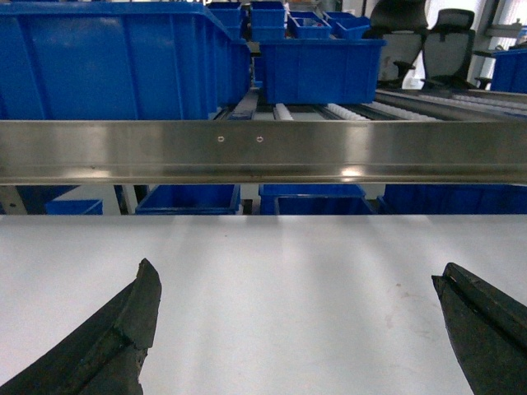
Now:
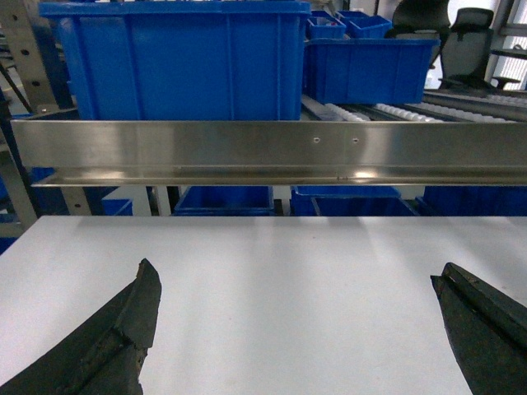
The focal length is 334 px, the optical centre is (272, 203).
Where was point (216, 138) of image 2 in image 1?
[121, 137]
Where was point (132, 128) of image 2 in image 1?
[40, 128]
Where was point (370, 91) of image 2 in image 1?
[321, 91]
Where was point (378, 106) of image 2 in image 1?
[328, 106]
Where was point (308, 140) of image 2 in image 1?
[212, 139]
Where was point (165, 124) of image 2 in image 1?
[68, 124]
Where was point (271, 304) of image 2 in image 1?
hidden
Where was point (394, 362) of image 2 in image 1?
[261, 357]
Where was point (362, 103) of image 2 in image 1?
[313, 103]
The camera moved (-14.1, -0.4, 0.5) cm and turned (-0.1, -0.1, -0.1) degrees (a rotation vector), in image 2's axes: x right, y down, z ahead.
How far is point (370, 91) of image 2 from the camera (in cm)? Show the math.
In image 1: (321, 91)
Lens distortion: small
With the camera's turn undone = (321, 91) rotated by (0.1, 0.1, 0.1) degrees = (322, 90)
Disparity in x = 322 - 370 = -48 px
Pixels from centre = 322 - 272 = 50 px
Depth = (focal length * move right - pixels from centre * move ahead) / disparity = (334 * (-14.1) - 50 * 0.5) / (-48) = (-4709.4 - 25) / (-48) = -4734.4 / (-48) = 98.6 cm
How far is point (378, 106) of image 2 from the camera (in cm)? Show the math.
In image 1: (328, 106)
Lens distortion: small
With the camera's turn undone = (328, 106) rotated by (0.1, 0.1, 0.1) degrees = (329, 105)
Disparity in x = 329 - 378 = -49 px
Pixels from centre = 329 - 272 = 57 px
Depth = (focal length * move right - pixels from centre * move ahead) / disparity = (334 * (-14.1) - 57 * 0.5) / (-49) = (-4709.4 - 28.5) / (-49) = -4737.9 / (-49) = 96.7 cm
